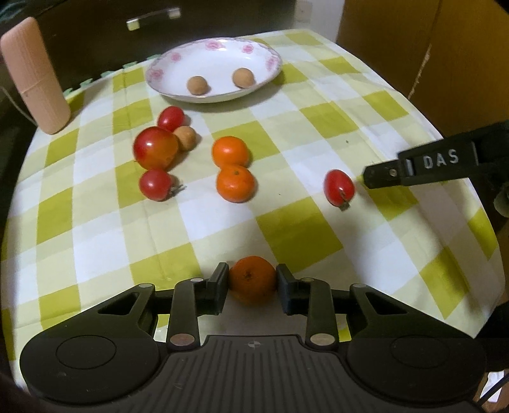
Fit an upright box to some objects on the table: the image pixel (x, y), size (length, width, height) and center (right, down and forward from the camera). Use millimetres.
red cherry tomato: [156, 185], [25, 25, 22], [-85, -17, 195] mm
red cherry tomato: [154, 147], [39, 31, 37], [-90, -49, 205] mm
red cherry tomato: [339, 189], [31, 24, 21], [73, -15, 203] mm

